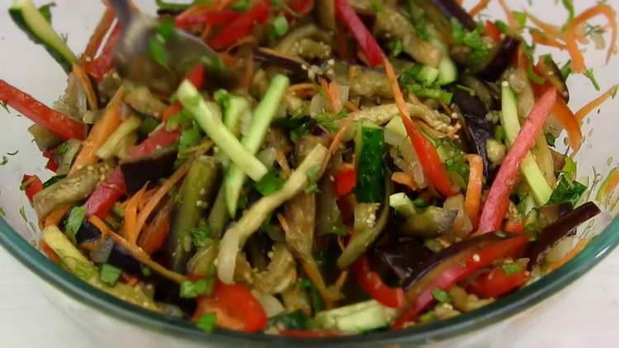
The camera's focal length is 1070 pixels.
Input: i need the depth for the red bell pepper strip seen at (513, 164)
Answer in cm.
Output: Approximately 43.6 centimeters.
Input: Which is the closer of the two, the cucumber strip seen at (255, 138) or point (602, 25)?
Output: The cucumber strip seen at (255, 138).
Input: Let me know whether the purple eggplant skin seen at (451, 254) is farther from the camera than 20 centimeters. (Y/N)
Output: Y.
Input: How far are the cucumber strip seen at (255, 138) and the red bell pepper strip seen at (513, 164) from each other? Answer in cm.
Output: Approximately 10.8 centimeters.
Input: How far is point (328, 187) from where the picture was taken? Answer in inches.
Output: Approximately 16.4 inches.
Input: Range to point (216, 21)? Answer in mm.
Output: Approximately 435 millimeters.
